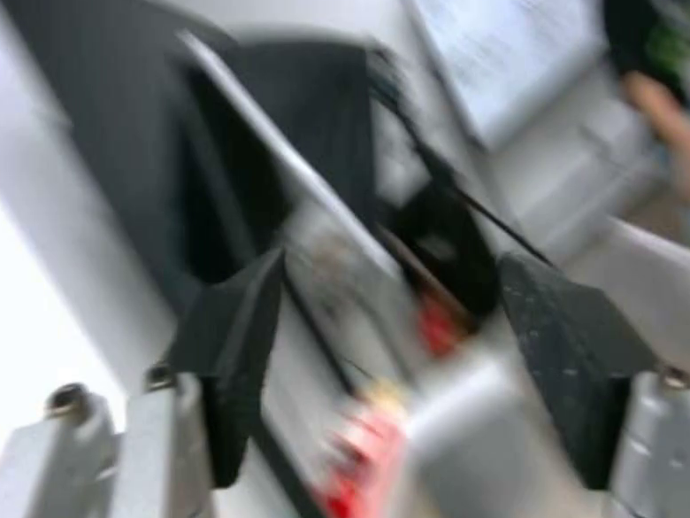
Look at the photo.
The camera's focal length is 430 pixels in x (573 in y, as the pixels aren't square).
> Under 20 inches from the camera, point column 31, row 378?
No
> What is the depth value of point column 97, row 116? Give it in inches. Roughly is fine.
It's 33 inches away.
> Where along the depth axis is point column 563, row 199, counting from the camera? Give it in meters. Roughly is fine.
2.43 meters.
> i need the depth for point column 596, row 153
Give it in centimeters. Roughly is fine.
Roughly 235 centimeters.
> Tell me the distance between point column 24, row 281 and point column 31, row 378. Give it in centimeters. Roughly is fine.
About 12 centimeters.
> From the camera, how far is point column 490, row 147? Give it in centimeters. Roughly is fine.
It's roughly 240 centimeters from the lens.
